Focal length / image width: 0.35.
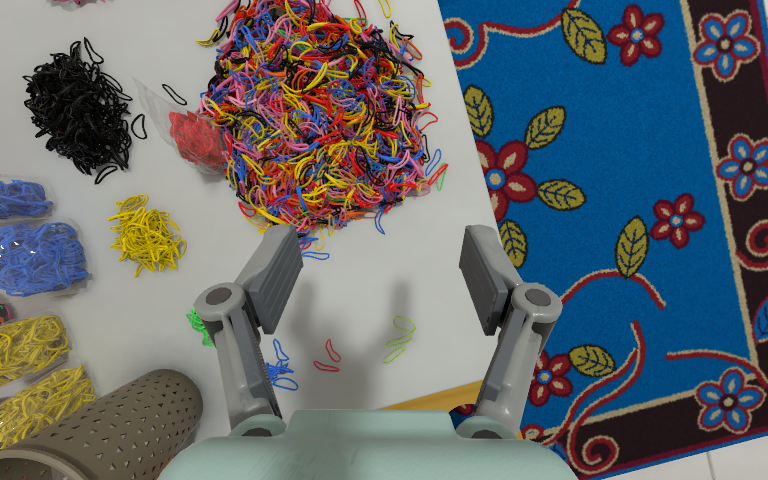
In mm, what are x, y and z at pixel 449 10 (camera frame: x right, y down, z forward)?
(135, -473, 597)

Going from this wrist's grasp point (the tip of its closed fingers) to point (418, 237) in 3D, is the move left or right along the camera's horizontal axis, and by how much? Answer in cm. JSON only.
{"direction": "right", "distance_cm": 3.7}

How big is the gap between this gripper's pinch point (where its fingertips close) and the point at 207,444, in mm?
95

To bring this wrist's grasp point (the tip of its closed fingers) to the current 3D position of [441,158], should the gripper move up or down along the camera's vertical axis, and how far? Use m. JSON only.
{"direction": "up", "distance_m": 0.087}

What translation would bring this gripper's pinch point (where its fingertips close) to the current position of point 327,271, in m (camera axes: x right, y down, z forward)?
(-0.056, 0.026, 0.161)

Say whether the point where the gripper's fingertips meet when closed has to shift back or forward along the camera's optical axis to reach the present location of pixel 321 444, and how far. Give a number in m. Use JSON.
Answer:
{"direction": "back", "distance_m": 0.086}

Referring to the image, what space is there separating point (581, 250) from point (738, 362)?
45.2 centimetres

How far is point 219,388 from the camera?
0.309 metres

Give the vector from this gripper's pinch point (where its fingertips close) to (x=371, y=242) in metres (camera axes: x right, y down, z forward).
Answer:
(-0.011, -0.004, 0.158)

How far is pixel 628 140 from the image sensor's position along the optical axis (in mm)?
618

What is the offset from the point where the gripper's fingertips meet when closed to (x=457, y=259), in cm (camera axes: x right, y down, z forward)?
(7.7, 1.3, 15.9)

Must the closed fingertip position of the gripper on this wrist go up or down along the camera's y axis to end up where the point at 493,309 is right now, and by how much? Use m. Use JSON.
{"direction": "down", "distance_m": 0.018}

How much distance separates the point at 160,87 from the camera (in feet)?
0.924

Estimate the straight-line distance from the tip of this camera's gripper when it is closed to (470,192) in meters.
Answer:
0.184

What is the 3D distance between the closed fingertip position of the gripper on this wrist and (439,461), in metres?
0.095

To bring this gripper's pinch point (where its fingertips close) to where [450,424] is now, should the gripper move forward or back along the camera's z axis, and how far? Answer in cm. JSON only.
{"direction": "back", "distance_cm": 8.0}

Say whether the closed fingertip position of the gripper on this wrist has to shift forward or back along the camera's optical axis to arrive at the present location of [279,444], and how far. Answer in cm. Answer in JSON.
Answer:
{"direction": "back", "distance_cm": 8.6}

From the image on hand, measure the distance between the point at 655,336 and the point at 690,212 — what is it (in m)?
0.284

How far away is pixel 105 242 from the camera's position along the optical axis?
29.5cm

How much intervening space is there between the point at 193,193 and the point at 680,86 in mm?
915
